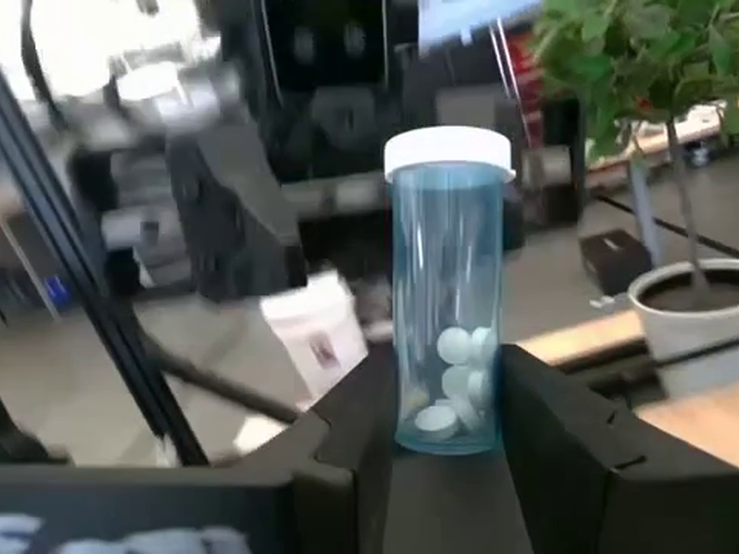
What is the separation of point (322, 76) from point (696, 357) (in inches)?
17.41

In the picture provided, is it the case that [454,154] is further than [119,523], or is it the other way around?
[454,154]

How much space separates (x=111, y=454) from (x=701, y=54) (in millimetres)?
3276

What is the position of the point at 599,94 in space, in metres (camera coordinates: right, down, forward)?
(0.204, -0.162, 0.429)

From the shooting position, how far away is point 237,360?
357.0 centimetres

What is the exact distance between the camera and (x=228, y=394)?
643 millimetres

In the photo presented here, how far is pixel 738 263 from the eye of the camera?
1.655ft

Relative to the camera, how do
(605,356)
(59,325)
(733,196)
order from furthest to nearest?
(59,325), (733,196), (605,356)

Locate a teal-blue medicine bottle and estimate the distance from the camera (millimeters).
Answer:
(447, 310), 97 millimeters

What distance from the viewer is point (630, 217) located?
3.53m

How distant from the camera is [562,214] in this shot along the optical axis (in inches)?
8.17

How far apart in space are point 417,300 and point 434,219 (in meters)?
0.02

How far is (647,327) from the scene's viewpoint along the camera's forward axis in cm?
49.1

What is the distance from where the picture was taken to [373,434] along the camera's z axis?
2.71 inches

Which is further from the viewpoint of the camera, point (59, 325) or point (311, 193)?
point (59, 325)

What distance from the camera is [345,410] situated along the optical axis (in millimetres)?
73

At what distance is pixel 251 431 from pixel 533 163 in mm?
750

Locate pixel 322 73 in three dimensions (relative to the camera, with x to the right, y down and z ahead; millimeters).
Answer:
(-17, -76, 186)
